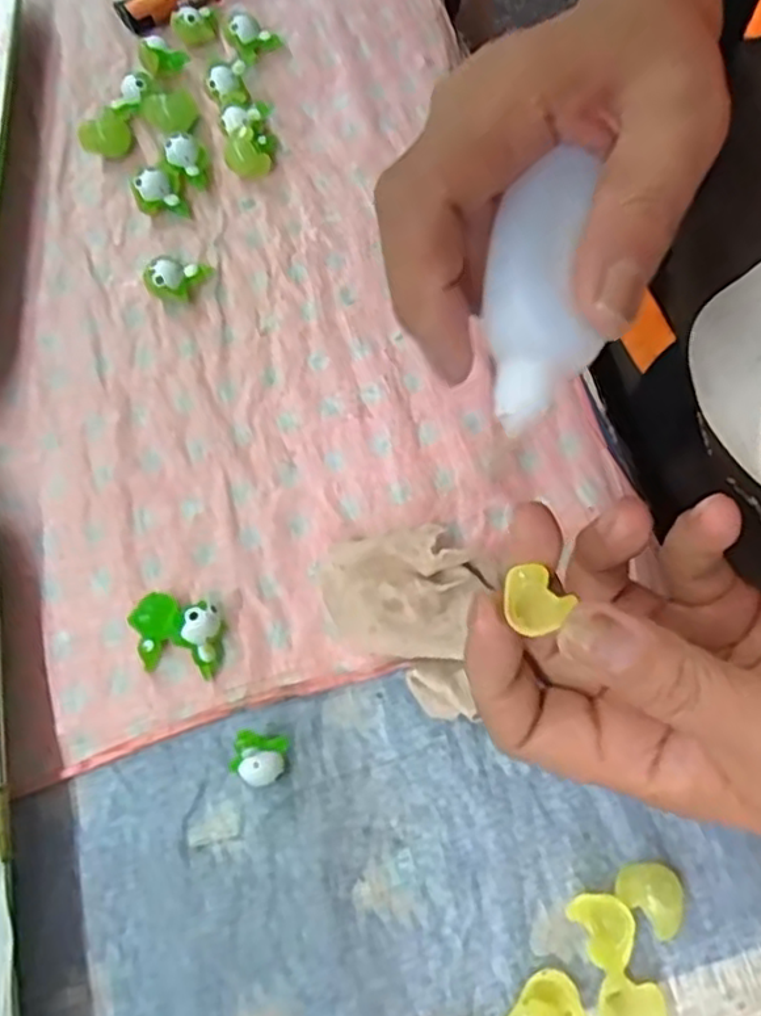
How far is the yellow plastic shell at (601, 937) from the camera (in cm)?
25.6
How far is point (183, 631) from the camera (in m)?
0.28
